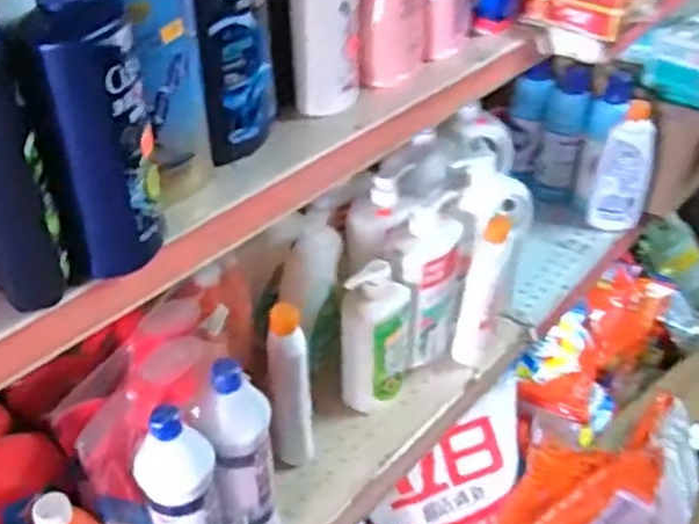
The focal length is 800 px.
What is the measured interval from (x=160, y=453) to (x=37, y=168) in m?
0.314

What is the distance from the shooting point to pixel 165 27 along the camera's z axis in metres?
0.572

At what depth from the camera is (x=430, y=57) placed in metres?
0.872

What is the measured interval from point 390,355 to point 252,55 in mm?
478

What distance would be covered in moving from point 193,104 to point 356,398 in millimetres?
533

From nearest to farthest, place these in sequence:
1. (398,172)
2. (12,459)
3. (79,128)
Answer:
(79,128), (12,459), (398,172)

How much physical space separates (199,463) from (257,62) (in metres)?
0.364

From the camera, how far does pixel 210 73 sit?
0.640 metres

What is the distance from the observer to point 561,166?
1.398 metres

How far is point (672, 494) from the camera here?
3.163 feet

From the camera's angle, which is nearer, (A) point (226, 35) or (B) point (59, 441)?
(A) point (226, 35)

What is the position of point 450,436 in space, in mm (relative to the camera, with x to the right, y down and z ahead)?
(153, 269, 1246)

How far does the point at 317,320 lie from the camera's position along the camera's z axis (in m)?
1.038

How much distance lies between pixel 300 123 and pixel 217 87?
5.31 inches

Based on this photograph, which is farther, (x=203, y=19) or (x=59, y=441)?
(x=59, y=441)

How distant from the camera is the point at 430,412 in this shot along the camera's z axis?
1052 mm

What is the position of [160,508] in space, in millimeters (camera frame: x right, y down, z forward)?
(-176, 228, 730)

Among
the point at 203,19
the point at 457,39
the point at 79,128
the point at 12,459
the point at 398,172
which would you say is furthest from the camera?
the point at 398,172

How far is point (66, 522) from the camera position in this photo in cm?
68.8

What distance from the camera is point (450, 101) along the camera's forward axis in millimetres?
855

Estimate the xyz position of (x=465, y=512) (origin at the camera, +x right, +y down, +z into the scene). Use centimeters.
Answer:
(17.4, 38.2, 122.9)

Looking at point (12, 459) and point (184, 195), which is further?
point (12, 459)

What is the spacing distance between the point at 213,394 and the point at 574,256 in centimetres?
76.6
